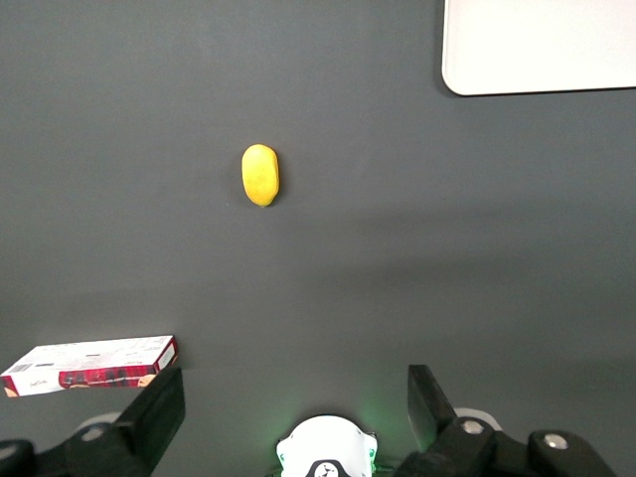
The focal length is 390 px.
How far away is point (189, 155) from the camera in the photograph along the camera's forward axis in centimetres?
56.3

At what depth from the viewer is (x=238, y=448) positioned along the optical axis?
28.96 inches

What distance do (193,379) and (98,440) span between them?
63.8cm

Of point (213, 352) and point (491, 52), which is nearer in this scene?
point (491, 52)

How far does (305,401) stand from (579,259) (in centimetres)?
51.7

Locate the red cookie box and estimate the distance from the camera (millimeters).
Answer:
[90, 365], 607 millimeters

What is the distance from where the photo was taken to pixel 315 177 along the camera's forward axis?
0.572 m

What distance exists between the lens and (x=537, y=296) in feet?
2.048

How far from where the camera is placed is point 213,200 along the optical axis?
0.584 metres

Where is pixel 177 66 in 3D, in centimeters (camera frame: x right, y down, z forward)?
(-19.7, -24.4, 52.5)

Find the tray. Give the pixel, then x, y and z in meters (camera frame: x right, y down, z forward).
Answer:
(537, 51), at (0.294, -0.261, 0.520)

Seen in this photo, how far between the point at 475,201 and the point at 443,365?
0.949 ft

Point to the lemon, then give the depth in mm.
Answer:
[260, 176], 525 mm

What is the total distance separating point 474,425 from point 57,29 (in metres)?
0.659

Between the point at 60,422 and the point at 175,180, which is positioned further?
the point at 60,422

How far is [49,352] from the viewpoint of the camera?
654mm

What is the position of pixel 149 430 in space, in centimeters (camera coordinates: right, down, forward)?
(-5.4, 5.9, 12.0)

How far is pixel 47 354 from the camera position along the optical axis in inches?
25.66

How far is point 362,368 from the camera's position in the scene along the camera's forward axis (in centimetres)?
67.5
